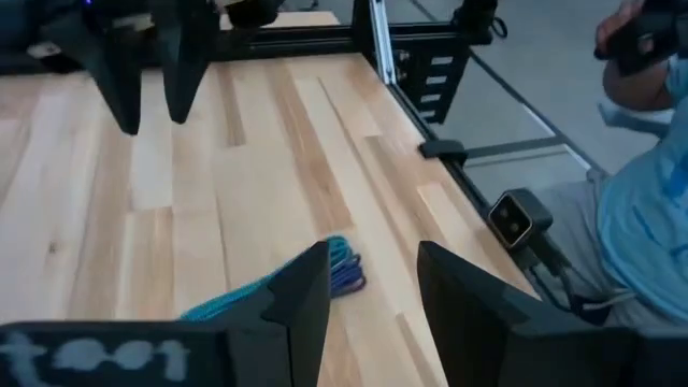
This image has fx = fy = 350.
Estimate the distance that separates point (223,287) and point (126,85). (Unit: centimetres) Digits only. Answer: 17.9
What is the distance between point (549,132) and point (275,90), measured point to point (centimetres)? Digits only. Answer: 225.2
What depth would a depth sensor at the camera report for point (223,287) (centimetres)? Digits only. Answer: 31.0
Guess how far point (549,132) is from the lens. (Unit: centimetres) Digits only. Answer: 224.9
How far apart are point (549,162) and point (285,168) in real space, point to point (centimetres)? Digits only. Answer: 211.4
